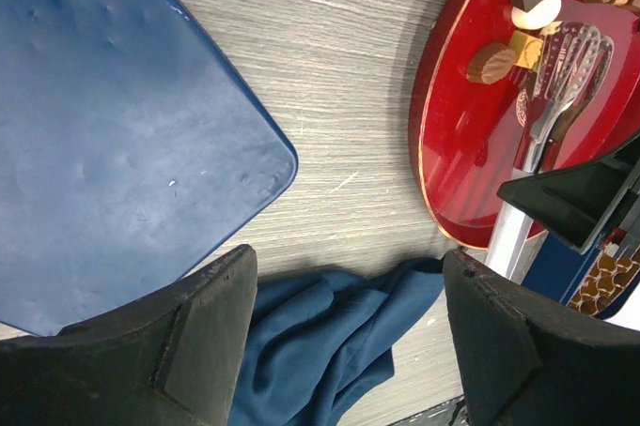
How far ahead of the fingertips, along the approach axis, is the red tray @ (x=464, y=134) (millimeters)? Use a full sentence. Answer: Depth-wise, along the approach, the red tray @ (x=464, y=134) lies in front of the fingers by 173 millimeters.
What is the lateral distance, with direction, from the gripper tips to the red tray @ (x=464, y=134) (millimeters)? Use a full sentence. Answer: The TCP must translate sideways to align with the red tray @ (x=464, y=134), by 92 millimeters right.
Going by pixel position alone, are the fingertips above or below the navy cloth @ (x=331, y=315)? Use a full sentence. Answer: The fingertips appear above the navy cloth @ (x=331, y=315) in the camera image.
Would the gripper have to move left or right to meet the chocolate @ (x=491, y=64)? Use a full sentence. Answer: Compared with the jaws, the chocolate @ (x=491, y=64) is off to the right.
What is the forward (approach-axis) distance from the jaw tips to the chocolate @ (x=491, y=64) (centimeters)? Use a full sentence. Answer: Along where the gripper points, the separation between its tips and the chocolate @ (x=491, y=64) is 17.8 centimeters.
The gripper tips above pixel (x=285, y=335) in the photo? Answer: Yes.
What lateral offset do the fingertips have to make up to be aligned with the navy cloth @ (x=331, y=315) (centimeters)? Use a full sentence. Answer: The sideways correction needed to align the end effector with the navy cloth @ (x=331, y=315) is 1.6 centimeters left.
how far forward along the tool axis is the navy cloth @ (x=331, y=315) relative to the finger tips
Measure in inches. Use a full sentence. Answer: The forward distance from the fingertips along the gripper's pointing direction to the navy cloth @ (x=331, y=315) is 2.2 inches.
